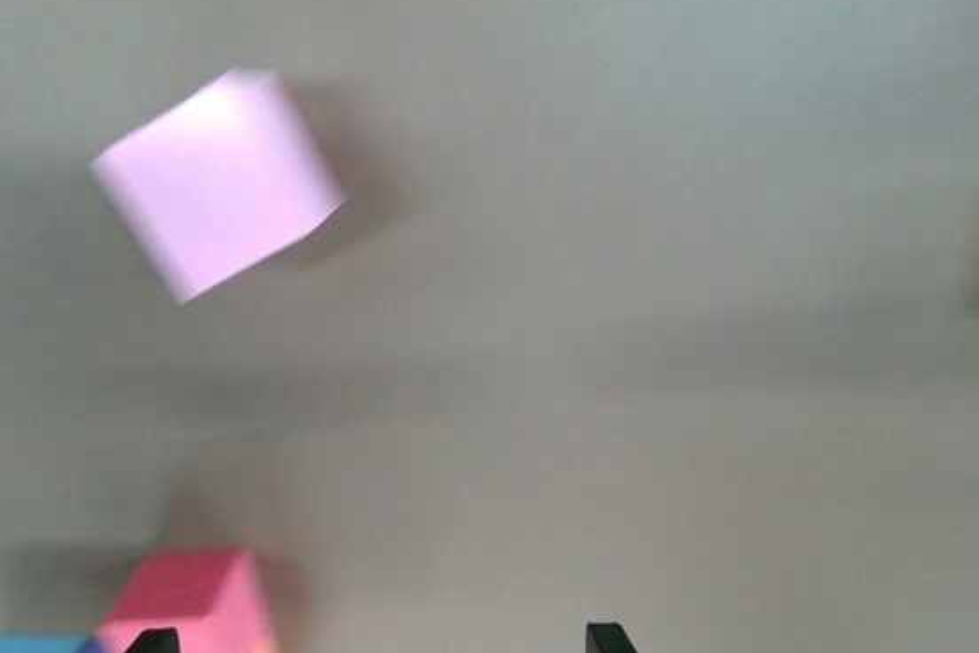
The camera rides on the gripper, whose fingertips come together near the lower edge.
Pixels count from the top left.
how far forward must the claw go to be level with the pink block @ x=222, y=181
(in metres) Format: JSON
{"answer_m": 0.113}

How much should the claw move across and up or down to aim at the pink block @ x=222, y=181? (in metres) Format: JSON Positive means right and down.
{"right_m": -0.067, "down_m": -0.126}

